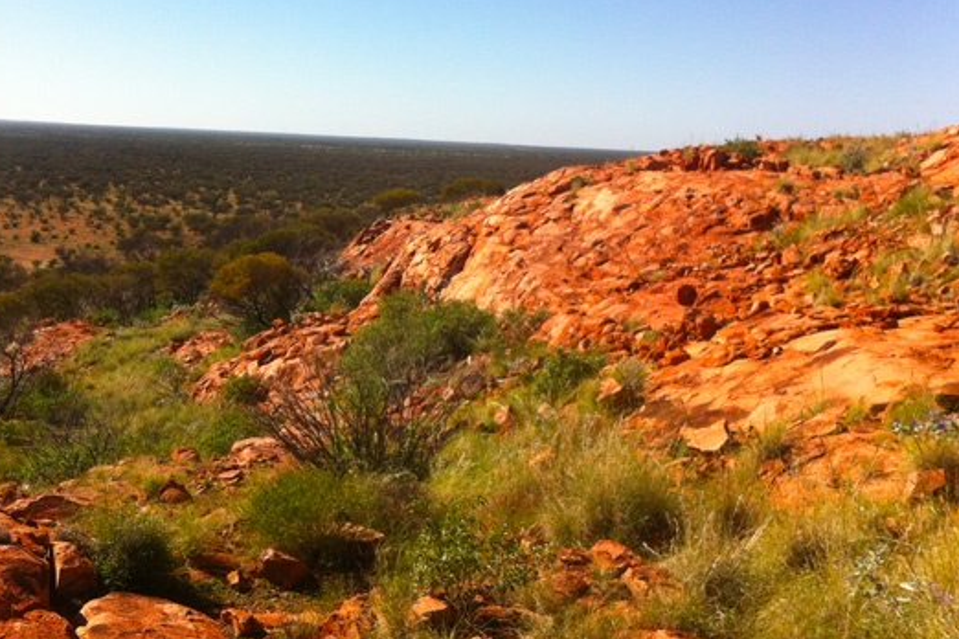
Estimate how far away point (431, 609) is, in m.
2.514
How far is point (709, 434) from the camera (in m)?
4.170
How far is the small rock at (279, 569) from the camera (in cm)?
323.2
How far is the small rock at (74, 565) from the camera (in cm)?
282.6
